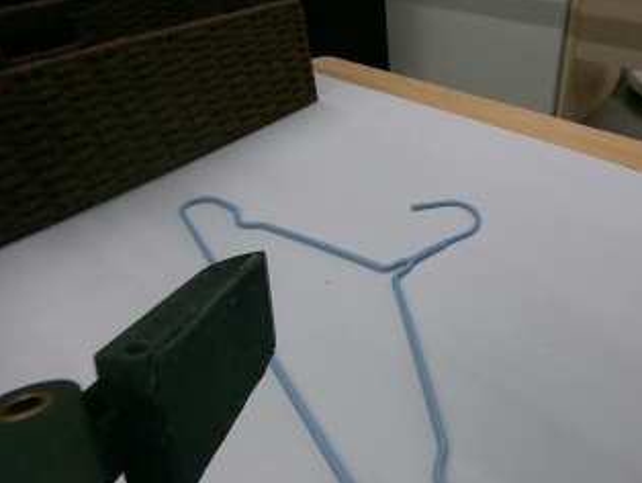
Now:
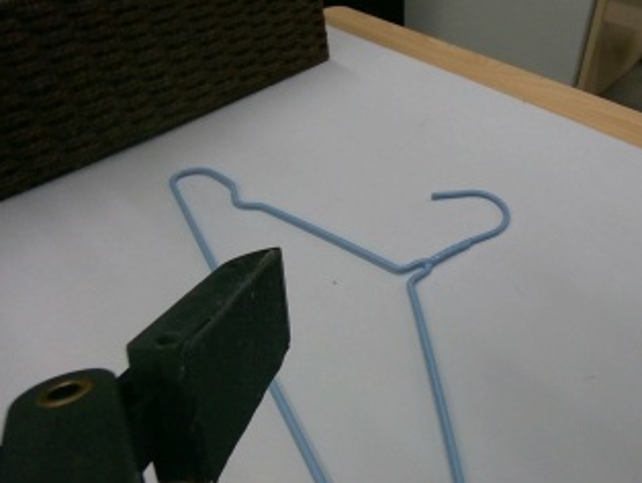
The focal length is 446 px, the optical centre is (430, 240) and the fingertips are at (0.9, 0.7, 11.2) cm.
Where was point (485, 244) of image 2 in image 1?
[461, 244]
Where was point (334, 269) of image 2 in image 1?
[326, 271]
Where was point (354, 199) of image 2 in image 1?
[343, 214]
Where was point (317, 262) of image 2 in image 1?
[312, 267]
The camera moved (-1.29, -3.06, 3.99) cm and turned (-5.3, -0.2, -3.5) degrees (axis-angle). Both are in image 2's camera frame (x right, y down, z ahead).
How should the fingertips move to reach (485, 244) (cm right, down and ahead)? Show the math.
In image 1: (461, 244)
Lens distortion: small
Without the rotation = (461, 244) rotated by (5.3, 0.2, 3.5) degrees = (464, 205)
Disparity in y = 205 - 244 = -39 px
Pixels from centre = 205 - 240 = -35 px
Depth = (focal length * move down - pixels from centre * move ahead) / disparity = (446 * (-3.06) - (-35) * 3.99) / (-39) = (-1364.76 - (-139.65)) / (-39) = -1225.11 / (-39) = 31.4 cm
Right of the camera = (x - centre x) * depth / focal length = (485 - 430) * 31.4 / 446 = 3.9 cm
Down from the camera = (y - centre y) * depth / focal length = (244 - 240) * 31.4 / 446 = 0.3 cm
From the fingertips = (right, down, depth) - fingertips = (3.9, 0.3, 31.4) - (0.9, 0.7, 11.2) = (3.0, -0.4, 20.2) cm
Is that point where the fingertips would close? no
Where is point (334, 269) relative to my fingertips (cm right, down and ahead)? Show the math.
In image 1: (326, 271)
Lens distortion: small
Without the rotation = (326, 271) rotated by (5.3, 0.2, 3.5) degrees = (327, 223)
Disparity in y = 223 - 269 = -46 px
Pixels from centre = 223 - 240 = -17 px
Depth = (focal length * move down - pixels from centre * move ahead) / disparity = (446 * (-3.06) - (-17) * 3.99) / (-46) = (-1364.76 - (-67.83)) / (-46) = -1296.93 / (-46) = 28.2 cm
Right of the camera = (x - centre x) * depth / focal length = (334 - 430) * 28.2 / 446 = -6.1 cm
Down from the camera = (y - centre y) * depth / focal length = (269 - 240) * 28.2 / 446 = 1.8 cm
From the fingertips = (right, down, depth) - fingertips = (-6.1, 1.8, 28.2) - (0.9, 0.7, 11.2) = (-7.0, 1.1, 17.0) cm
Is that point where the fingertips would close? no
